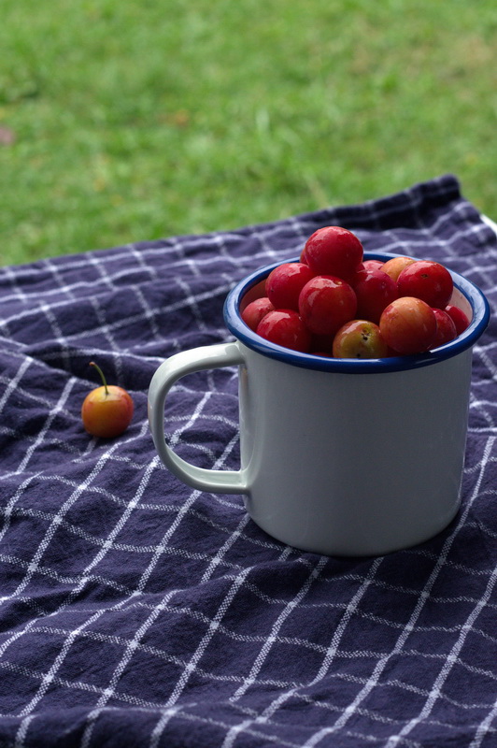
I'd like the real length of the blue rim of mug near (355, 363), please.
[A] 3.6 centimetres
[B] 5.5 centimetres
[C] 8.5 centimetres
[D] 2.4 centimetres
Answer:
[C] 8.5 centimetres
